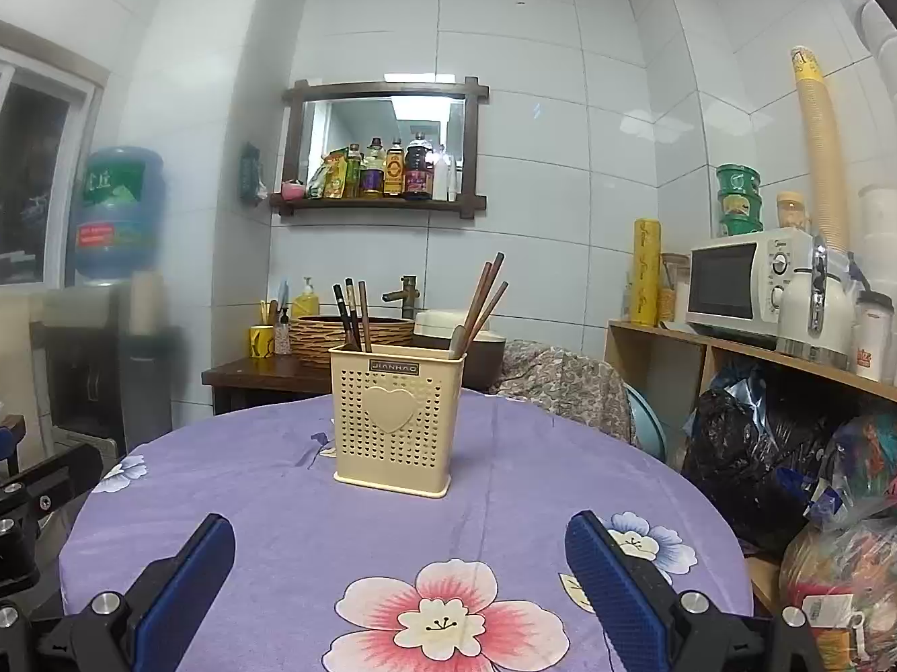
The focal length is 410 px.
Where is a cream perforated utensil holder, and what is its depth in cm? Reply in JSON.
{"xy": [397, 398], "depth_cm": 42.7}
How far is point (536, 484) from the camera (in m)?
0.479
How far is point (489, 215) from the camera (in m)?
1.332
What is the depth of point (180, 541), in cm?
32.1
